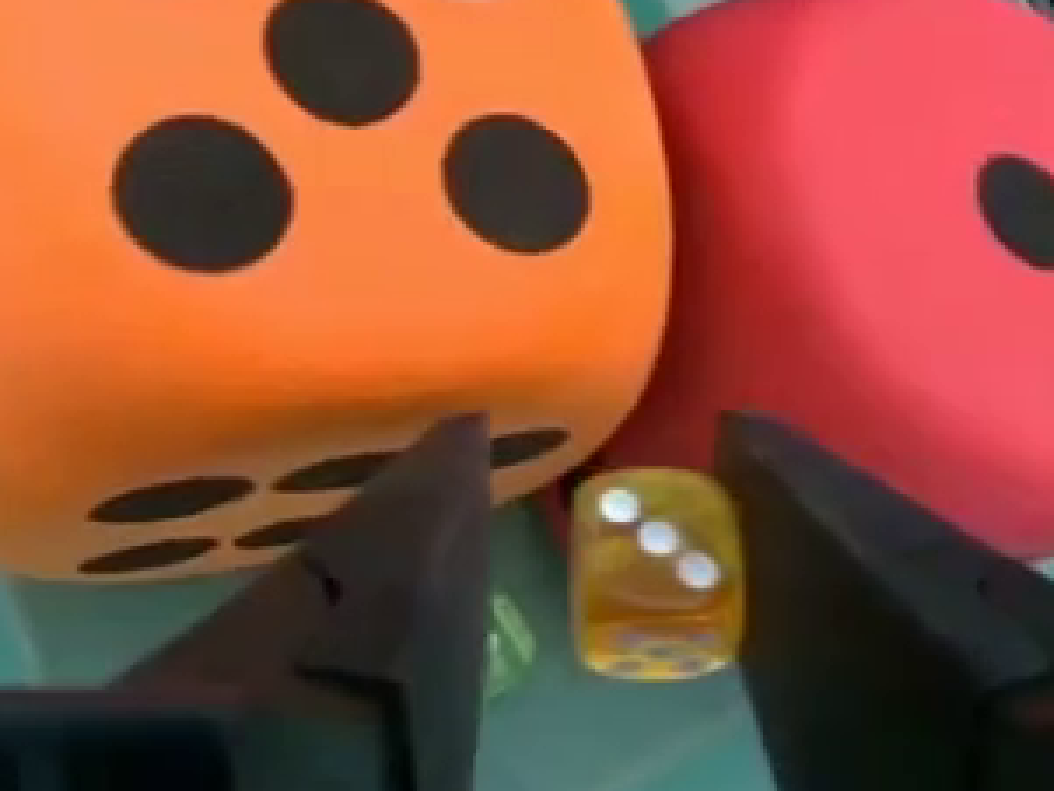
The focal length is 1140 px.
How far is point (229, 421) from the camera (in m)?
0.105
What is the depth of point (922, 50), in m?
0.139
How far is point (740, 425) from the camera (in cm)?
10.1
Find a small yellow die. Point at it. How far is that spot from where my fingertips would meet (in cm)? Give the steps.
Where the fingertips would meet: pixel (598, 453), depth ~ 10.9 cm
Small yellow die: pixel (649, 575), depth ~ 10.1 cm
Forward = object depth - fingertip depth = 10.1 - 10.9 = -0.8 cm
Right of the fingertips ~ 0.4 cm
Down from the fingertips ~ 1.0 cm
Distance = sqrt(forward**2 + right**2 + down**2) = sqrt((-0.8)**2 + 0.4**2 + 1.0**2) = 1.3 cm
